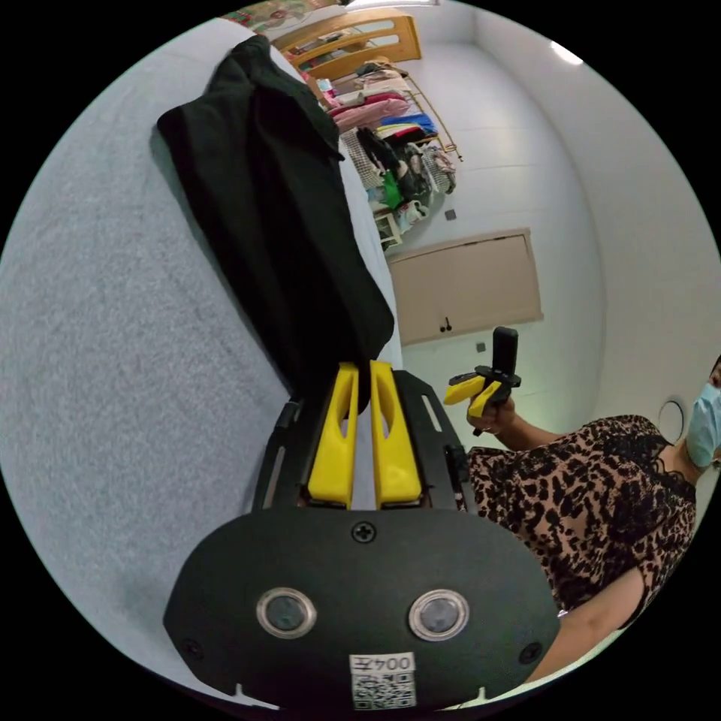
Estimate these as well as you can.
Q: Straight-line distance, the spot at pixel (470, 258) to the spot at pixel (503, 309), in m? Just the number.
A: 0.809
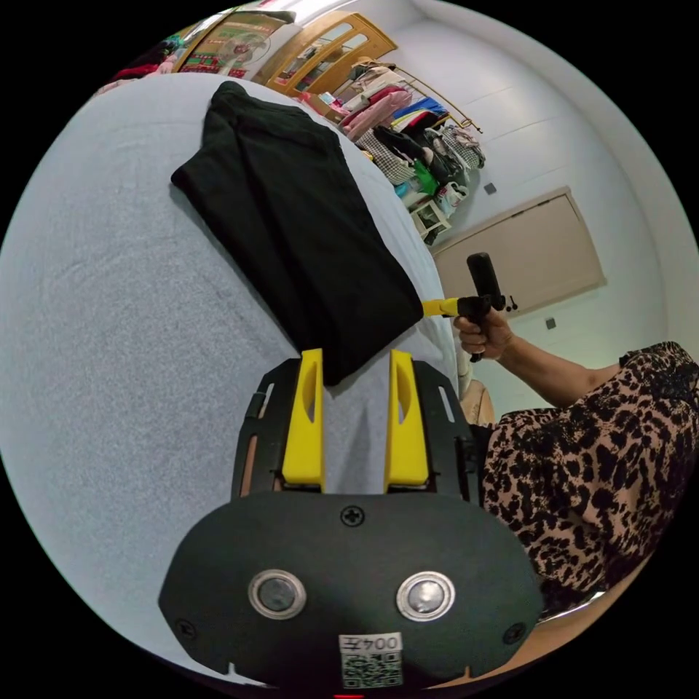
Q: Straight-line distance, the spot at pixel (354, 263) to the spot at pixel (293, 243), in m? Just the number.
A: 0.108
